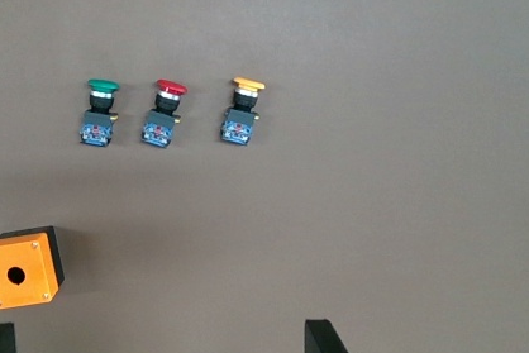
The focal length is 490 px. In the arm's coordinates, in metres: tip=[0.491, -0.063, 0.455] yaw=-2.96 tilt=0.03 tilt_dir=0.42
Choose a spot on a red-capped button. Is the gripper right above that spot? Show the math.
Red-capped button: at (171, 86)
Spot straight below the gripper: (192, 153)
Offset right in the picture ~ -0.022 m
Offset up in the picture ~ 0.083 m
Picture right, in the arm's axes = (cos(yaw), sin(yaw)) = (cos(-2.96), sin(-2.96)) = (-0.984, -0.181)
Picture up, in the arm's axes = (-sin(yaw), cos(yaw)) = (0.181, -0.984)
Move = offset right * picture right + offset up * picture up = -0.022 * (-0.984, -0.181) + 0.083 * (0.181, -0.984) = (0.037, -0.078) m
New position = tip + move = (0.491, -0.063) + (0.037, -0.078) = (0.528, -0.141) m
Distance to move = sqrt(0.037**2 + (-0.078)**2) = 0.086 m
Lined up (within 0.02 m)? 0.086 >= 0.02, so no
